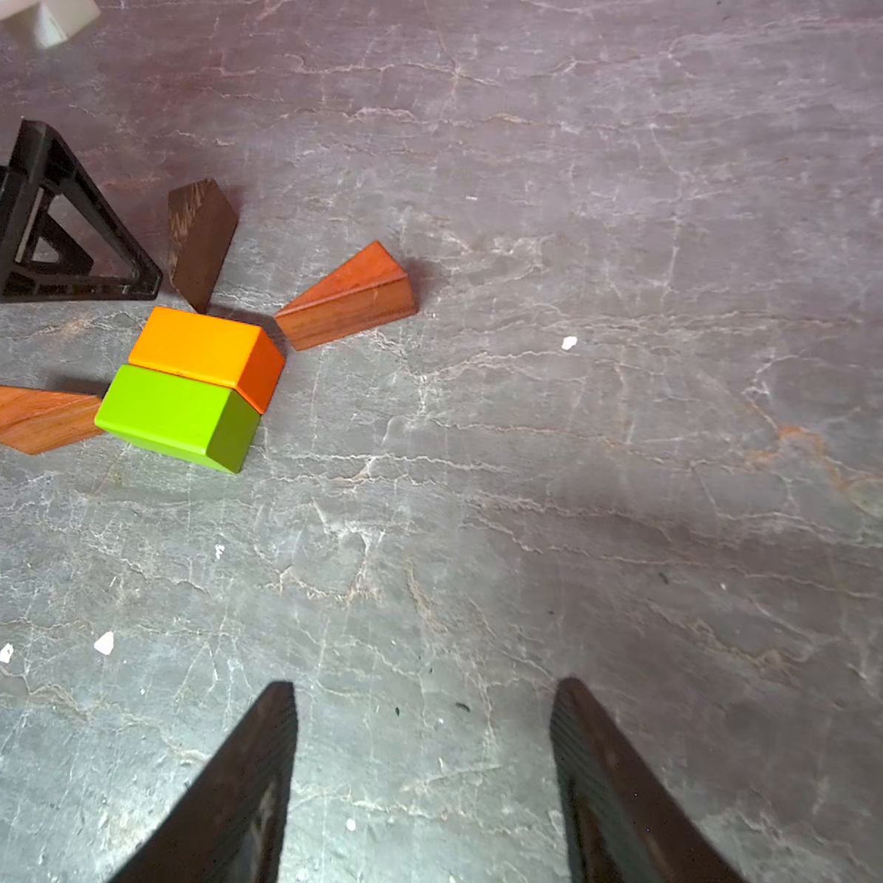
Input: What's the overall length of the lime-green block located at x=182, y=418 (centimeters)?
Output: 6.7 cm
Input: If you measured straight from the lime-green block located at x=182, y=418 to the orange block located at x=216, y=351 with a ruler, what would you get (centimeters)?
Output: 3.2 cm
